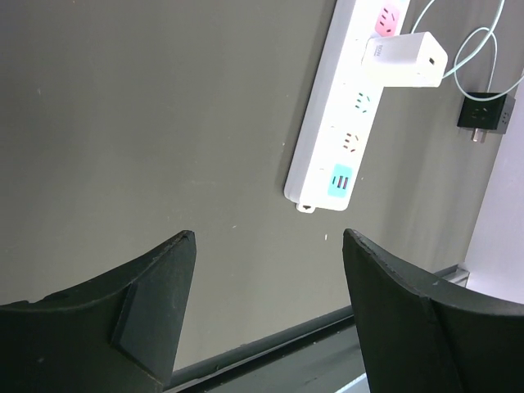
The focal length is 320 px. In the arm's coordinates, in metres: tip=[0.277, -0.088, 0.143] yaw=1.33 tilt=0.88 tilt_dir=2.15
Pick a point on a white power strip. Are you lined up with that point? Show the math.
White power strip: pixel (345, 98)
Going straight down, the gripper lands at: (162, 186)
Offset right in the image: about 0.174 m
Offset up in the image: about 0.066 m
Image right, in the arm's axes = (cos(yaw), sin(yaw)) = (cos(1.33), sin(1.33)) = (0.238, 0.971)
Image up, in the arm's axes = (-sin(yaw), cos(yaw)) = (-0.971, 0.238)
Move = offset right * image right + offset up * image up = 0.174 * (0.238, 0.971) + 0.066 * (-0.971, 0.238) = (-0.023, 0.185) m
New position = tip + move = (0.277, -0.088) + (-0.023, 0.185) = (0.254, 0.097) m
Distance to move = sqrt((-0.023)^2 + 0.185^2) = 0.186 m
Lined up (within 0.02 m)? 0.186 >= 0.02, so no
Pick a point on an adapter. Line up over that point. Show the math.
Adapter: pixel (410, 60)
Going straight down, the gripper lands at: (162, 186)
Offset right in the image: about 0.192 m
Offset up in the image: about 0.097 m
Image right, in the arm's axes = (cos(yaw), sin(yaw)) = (cos(1.33), sin(1.33)) = (0.238, 0.971)
Image up, in the arm's axes = (-sin(yaw), cos(yaw)) = (-0.971, 0.238)
Move = offset right * image right + offset up * image up = 0.192 * (0.238, 0.971) + 0.097 * (-0.971, 0.238) = (-0.048, 0.210) m
New position = tip + move = (0.277, -0.088) + (-0.048, 0.210) = (0.229, 0.122) m
Distance to move = sqrt((-0.048)^2 + 0.210^2) = 0.215 m
Lined up before moving (within 0.02 m)? 0.215 >= 0.02, so no
